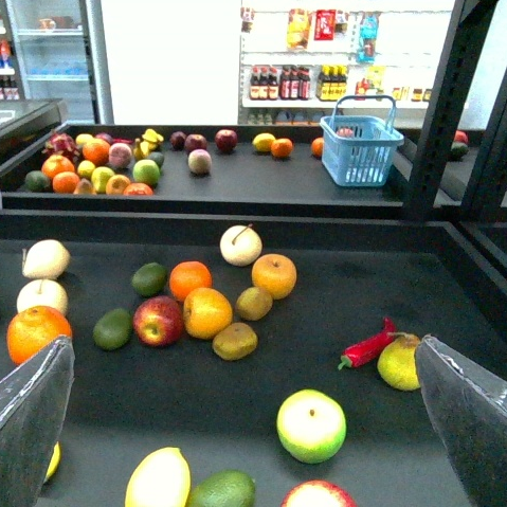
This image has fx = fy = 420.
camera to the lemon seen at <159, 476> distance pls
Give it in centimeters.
44.6 cm.
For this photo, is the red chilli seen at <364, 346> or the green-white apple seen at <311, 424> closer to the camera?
The green-white apple is in front.
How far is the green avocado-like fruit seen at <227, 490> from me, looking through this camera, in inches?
About 17.5 in.
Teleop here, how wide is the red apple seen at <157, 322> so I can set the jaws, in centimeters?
Something like 7.9 cm.
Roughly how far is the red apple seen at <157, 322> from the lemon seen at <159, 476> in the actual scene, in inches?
Best guess: 9.9 in.
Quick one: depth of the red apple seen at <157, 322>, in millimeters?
659 mm, roughly.
